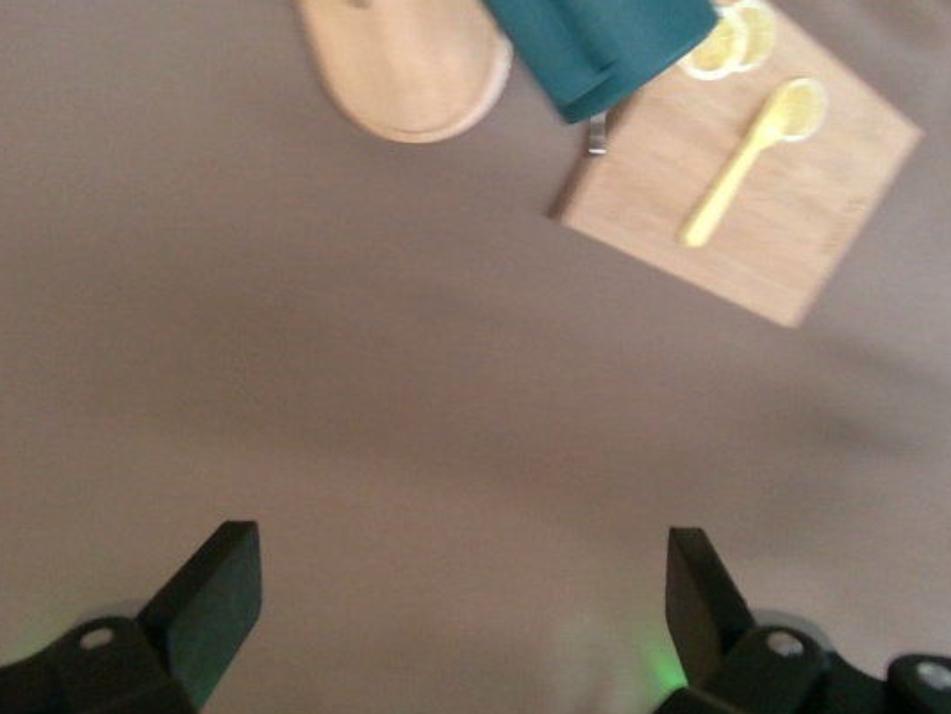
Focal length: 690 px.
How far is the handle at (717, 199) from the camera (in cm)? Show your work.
Physical size: about 11.5 cm
Endpoints: (687, 245), (760, 136)
Size in pixels = sqrt((760 - 687)^2 + (245 - 136)^2) = 131 px
Distance = focal length * physical size / size in pixels = 690 * 11.5 / 131 = 60.6 cm
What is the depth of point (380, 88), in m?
0.49
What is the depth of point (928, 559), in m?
1.17
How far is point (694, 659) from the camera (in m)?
0.13
